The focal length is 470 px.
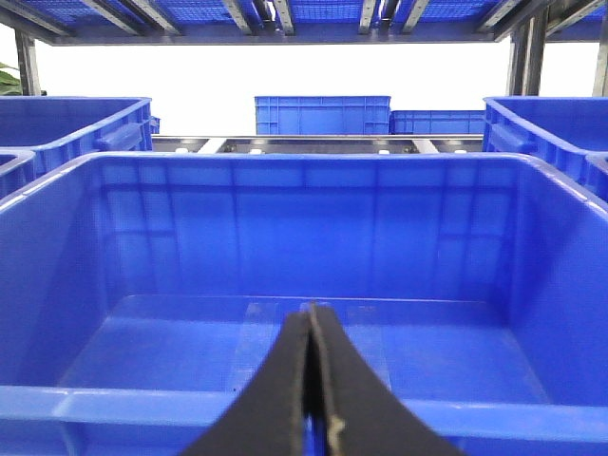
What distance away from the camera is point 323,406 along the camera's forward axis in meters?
0.08

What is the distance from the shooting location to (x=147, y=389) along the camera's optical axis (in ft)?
1.29

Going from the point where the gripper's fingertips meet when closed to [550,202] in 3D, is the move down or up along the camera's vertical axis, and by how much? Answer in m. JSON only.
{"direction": "up", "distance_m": 0.044}

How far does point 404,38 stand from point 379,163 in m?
1.83

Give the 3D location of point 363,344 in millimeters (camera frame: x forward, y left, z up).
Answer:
(442, -59, -120)

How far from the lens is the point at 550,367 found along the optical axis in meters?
0.38

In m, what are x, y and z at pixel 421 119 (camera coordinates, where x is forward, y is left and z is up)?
(1.843, -0.473, 0.385)

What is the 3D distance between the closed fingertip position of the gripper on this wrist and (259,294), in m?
0.40

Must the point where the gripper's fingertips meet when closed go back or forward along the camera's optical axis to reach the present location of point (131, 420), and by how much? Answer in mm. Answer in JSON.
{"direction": "forward", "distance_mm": 47}

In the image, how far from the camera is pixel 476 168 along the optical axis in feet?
1.45

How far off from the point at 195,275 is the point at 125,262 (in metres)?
0.07

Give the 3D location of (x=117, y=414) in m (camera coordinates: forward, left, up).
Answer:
(0.165, 0.064, -0.069)

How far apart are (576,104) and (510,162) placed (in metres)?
0.41

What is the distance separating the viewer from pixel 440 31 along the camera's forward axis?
2.06 meters

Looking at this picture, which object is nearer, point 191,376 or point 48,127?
point 191,376

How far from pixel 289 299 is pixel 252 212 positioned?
107 millimetres

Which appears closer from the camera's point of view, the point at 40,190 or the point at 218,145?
the point at 40,190

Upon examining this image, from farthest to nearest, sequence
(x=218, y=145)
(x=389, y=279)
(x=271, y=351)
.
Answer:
(x=218, y=145) → (x=389, y=279) → (x=271, y=351)

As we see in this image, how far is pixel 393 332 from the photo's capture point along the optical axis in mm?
455

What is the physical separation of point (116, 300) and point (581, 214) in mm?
436

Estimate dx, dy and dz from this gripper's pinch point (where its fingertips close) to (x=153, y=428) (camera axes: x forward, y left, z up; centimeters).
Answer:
(5.3, 5.6, -4.4)

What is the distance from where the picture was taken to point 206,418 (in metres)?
0.16

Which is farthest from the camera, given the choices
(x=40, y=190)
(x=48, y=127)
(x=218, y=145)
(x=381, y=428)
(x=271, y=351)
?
(x=218, y=145)

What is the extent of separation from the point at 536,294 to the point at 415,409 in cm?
29.0

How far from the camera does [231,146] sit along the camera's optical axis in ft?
3.71

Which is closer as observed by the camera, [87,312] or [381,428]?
[381,428]

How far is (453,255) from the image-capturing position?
1.561 ft
